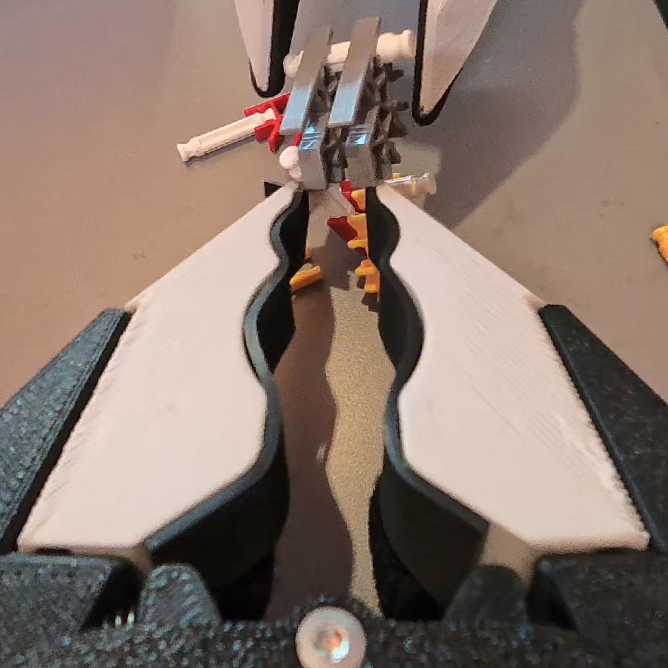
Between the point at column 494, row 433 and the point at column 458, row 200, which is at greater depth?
the point at column 458, row 200
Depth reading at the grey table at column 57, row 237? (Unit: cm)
~18.4 cm
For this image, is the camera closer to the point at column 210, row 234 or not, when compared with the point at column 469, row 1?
no
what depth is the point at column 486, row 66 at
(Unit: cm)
~20.1 cm
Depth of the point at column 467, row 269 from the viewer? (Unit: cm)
~10.3 cm
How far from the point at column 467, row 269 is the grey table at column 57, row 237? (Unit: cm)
~13.5 cm
